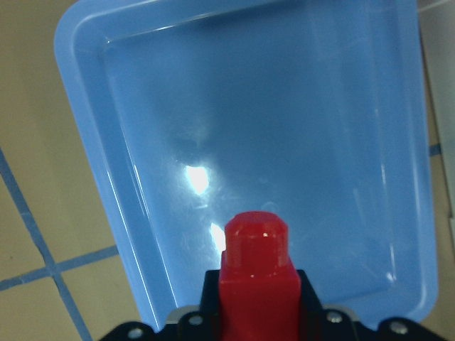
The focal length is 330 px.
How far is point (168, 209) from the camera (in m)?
0.29
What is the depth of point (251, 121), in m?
0.28
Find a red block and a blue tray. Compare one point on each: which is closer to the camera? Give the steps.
Red block: at (256, 273), depth ~ 12.7 cm
Blue tray: at (284, 127), depth ~ 28.4 cm
Compare the depths: 12.7 < 28.4
Closer to the camera: red block
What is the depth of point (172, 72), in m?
0.27
